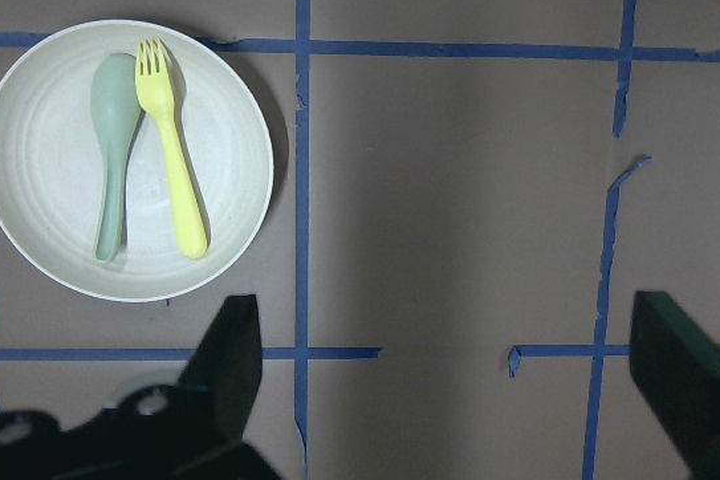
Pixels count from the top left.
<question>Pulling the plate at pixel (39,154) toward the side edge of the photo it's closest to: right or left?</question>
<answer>left</answer>
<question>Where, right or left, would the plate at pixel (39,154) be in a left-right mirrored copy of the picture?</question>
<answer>right</answer>
